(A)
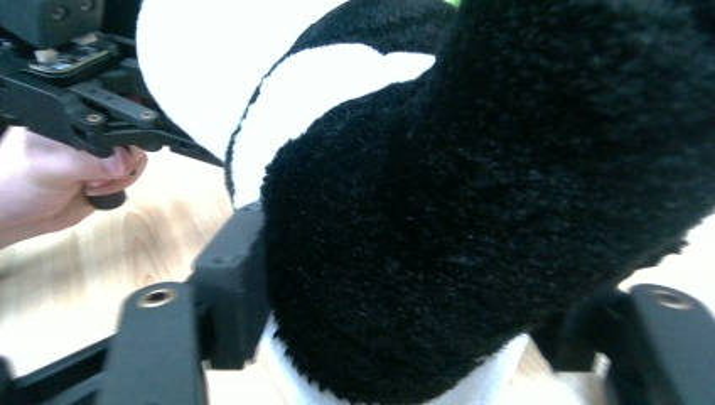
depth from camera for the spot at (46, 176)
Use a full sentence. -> From the lens, the spot at (46, 176) is about 21.5 cm away.
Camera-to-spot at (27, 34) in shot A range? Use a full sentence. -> The camera depth at the spot at (27, 34) in shot A is 18.0 cm.
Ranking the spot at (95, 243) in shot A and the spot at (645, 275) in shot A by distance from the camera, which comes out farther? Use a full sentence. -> Between the spot at (95, 243) in shot A and the spot at (645, 275) in shot A, the more distant from the lens is the spot at (95, 243) in shot A.
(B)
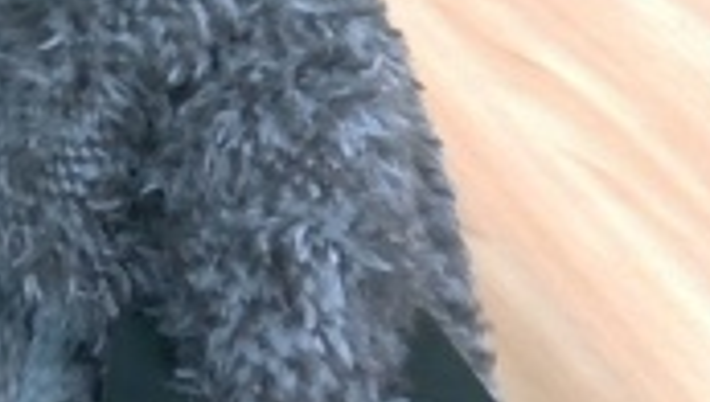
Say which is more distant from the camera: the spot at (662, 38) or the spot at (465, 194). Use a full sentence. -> From the camera's viewpoint, the farther of the spot at (662, 38) and the spot at (465, 194) is the spot at (662, 38).
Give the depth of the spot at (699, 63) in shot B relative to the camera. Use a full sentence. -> The spot at (699, 63) in shot B lies at roughly 33.1 cm from the camera.
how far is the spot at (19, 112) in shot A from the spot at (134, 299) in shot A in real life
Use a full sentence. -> Between the spot at (134, 299) in shot A and the spot at (19, 112) in shot A, the distance is 18.5 cm.
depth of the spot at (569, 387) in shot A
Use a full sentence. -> The camera is separated from the spot at (569, 387) in shot A by 18.0 cm.
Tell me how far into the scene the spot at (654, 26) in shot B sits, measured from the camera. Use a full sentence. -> The range from the camera to the spot at (654, 26) in shot B is 33.8 cm.
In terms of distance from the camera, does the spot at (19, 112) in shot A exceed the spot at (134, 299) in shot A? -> yes
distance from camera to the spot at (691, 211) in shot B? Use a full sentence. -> The spot at (691, 211) in shot B has a depth from the camera of 29.5 cm.
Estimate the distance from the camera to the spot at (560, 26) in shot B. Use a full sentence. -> The distance between the lens and the spot at (560, 26) in shot B is 33.0 cm.
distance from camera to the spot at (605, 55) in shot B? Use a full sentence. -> The z-distance from the camera to the spot at (605, 55) in shot B is 32.6 cm.
